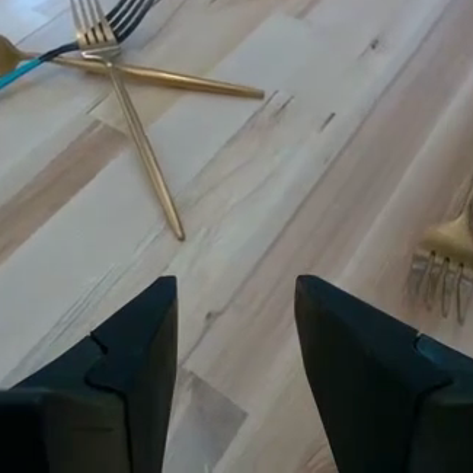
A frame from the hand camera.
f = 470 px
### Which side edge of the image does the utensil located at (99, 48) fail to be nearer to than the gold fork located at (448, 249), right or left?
right

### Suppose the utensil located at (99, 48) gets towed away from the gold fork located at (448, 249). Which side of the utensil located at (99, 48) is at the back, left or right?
right

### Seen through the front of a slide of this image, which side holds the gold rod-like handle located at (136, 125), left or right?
left

